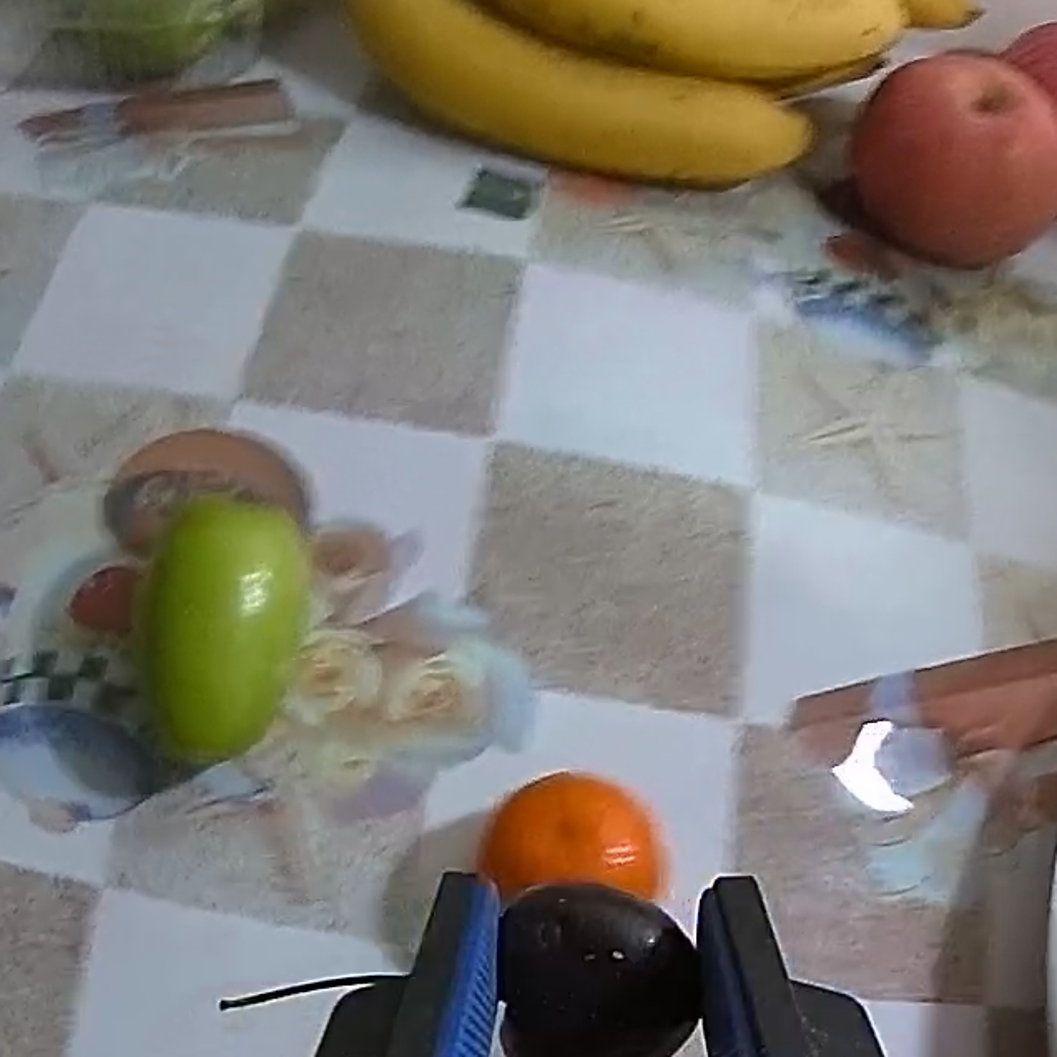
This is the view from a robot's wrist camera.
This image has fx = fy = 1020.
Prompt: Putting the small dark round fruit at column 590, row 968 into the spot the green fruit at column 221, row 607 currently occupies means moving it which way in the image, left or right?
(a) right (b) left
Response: (b)

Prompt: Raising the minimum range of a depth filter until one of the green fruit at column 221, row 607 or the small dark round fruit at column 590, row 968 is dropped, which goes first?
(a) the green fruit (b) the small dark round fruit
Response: (b)

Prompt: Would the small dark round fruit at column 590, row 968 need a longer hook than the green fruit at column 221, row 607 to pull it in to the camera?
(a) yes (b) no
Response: (b)

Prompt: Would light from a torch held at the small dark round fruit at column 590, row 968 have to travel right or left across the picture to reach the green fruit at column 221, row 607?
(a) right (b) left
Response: (b)

